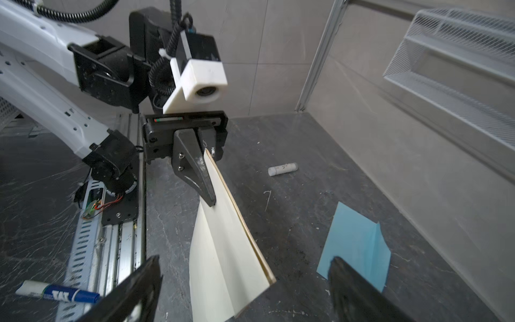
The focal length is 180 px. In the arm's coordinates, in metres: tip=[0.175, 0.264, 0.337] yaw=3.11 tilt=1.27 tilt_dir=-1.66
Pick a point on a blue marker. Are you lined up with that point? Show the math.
Blue marker: at (33, 289)
Where the gripper would land if lowered vertically: (222, 310)
Error right in the image ≈ -0.309 m
Error up in the image ≈ 0.047 m
Image right, in the arm's axes = (cos(yaw), sin(yaw)) = (cos(3.11), sin(3.11)) = (-1.000, 0.032)
Image up, in the arm's axes = (-sin(yaw), cos(yaw)) = (-0.032, -1.000)
Move = error right × image right + error up × image up = -0.309 × (-1.000, 0.032) + 0.047 × (-0.032, -1.000) = (0.307, -0.057) m
Goal = tip + move = (0.175, 0.264) + (0.307, -0.057) = (0.482, 0.207) m
Length of the move = √(0.307² + (-0.057)²) = 0.312 m
Lined up (within 0.02 m)? 0.312 ≥ 0.02, so no
